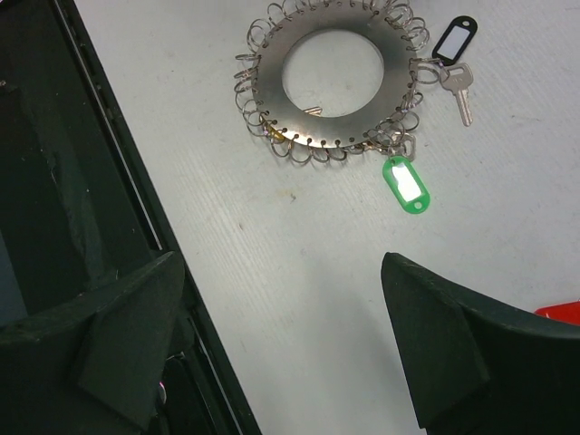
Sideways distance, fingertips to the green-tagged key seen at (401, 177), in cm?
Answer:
9.3 centimetres right, more or less.
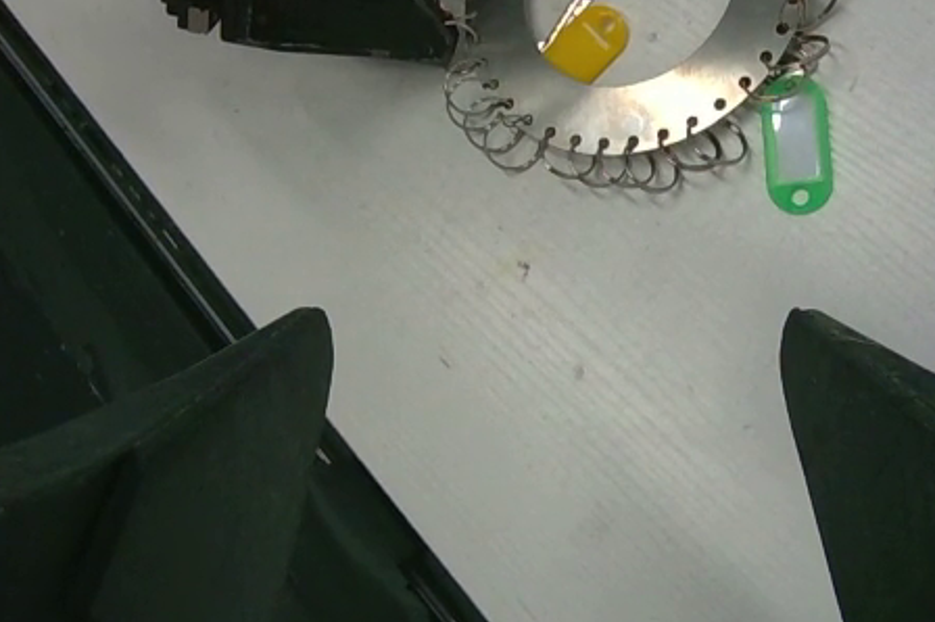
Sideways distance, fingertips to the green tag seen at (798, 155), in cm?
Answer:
8.2 centimetres right, more or less.
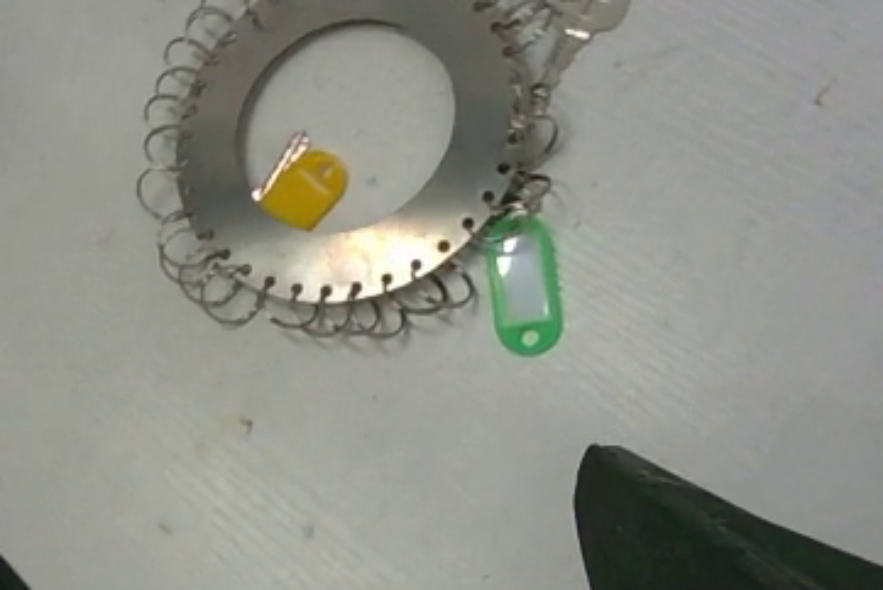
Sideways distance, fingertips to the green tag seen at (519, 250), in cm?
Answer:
7.9 centimetres right, more or less.
